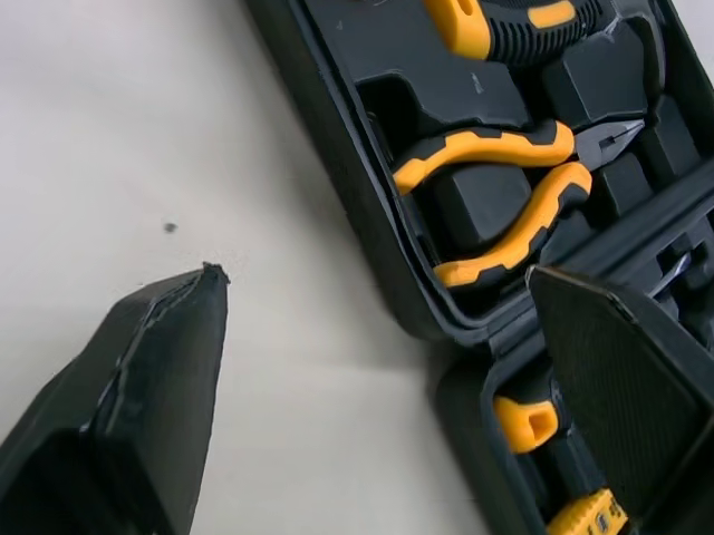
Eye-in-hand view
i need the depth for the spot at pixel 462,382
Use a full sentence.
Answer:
Looking through the camera, the spot at pixel 462,382 is about 12.3cm away.
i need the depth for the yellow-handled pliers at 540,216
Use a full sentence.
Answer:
Looking through the camera, the yellow-handled pliers at 540,216 is about 13.6cm away.
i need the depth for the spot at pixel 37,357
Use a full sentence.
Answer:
Looking through the camera, the spot at pixel 37,357 is about 8.6cm away.
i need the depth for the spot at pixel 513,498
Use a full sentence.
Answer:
Looking through the camera, the spot at pixel 513,498 is about 11.7cm away.
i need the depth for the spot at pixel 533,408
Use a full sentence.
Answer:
Looking through the camera, the spot at pixel 533,408 is about 12.1cm away.
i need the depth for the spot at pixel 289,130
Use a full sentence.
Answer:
Looking through the camera, the spot at pixel 289,130 is about 12.0cm away.
